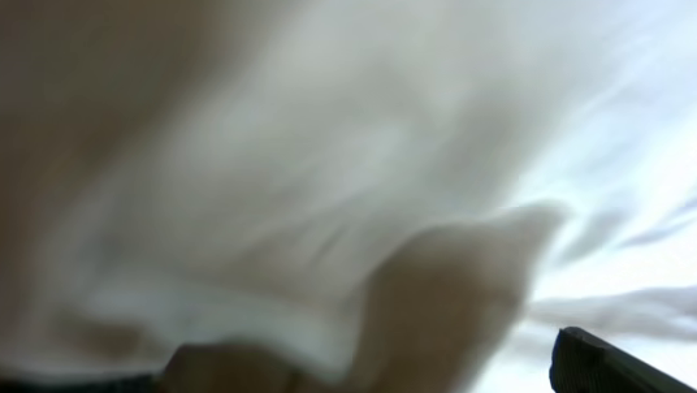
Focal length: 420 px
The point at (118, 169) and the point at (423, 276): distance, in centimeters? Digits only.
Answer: 8.0
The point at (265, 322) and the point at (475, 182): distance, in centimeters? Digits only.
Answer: 6.5
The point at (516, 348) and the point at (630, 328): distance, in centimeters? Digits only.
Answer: 6.0
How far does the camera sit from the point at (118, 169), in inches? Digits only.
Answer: 3.2
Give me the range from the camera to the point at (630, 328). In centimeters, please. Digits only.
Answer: 17.1
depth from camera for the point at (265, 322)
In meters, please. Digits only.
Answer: 0.108
